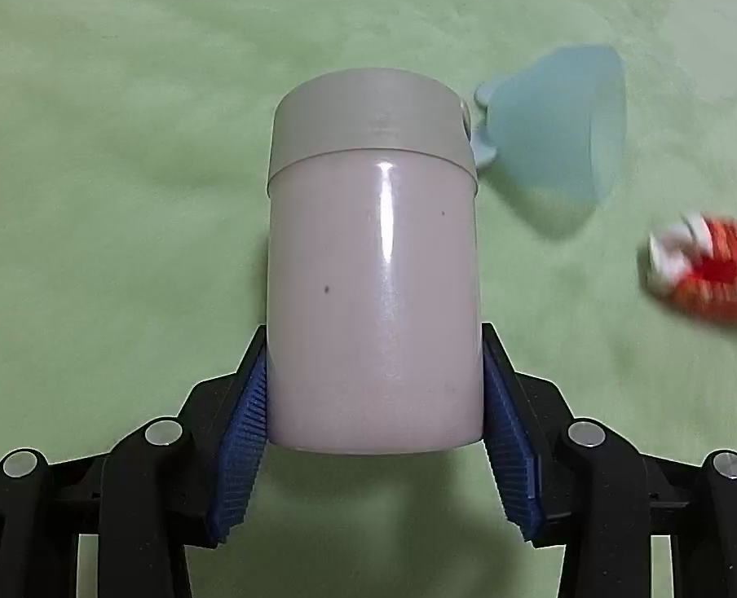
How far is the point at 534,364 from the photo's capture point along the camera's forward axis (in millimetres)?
168

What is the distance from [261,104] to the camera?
17.7 cm

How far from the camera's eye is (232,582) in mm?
123

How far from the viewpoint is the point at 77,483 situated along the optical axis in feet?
0.240

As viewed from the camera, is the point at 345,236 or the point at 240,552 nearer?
the point at 345,236

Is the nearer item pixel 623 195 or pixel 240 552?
pixel 240 552

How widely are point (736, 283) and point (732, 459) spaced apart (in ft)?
0.478

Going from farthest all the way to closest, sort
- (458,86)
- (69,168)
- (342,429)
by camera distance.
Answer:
(458,86), (69,168), (342,429)

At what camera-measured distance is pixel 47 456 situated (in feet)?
0.395

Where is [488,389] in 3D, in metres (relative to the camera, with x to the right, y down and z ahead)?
(0.024, 0.019, 0.099)

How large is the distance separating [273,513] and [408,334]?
0.259ft

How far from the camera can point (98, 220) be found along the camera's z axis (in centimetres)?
14.7

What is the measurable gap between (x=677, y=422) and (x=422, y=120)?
16.4 centimetres

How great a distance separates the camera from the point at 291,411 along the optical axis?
3.72 inches

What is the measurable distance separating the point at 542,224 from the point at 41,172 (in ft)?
0.626

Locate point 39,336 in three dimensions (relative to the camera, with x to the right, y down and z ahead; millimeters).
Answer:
(-101, 16, 131)

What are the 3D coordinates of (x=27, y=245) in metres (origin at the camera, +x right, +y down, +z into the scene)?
(-0.113, -0.013, 0.138)

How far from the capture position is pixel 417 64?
0.203 m

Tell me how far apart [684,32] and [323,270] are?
36.8cm

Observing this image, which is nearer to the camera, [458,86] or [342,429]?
[342,429]

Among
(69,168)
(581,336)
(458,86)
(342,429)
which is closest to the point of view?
(342,429)

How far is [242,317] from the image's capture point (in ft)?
0.493

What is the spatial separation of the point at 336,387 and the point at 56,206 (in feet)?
0.402
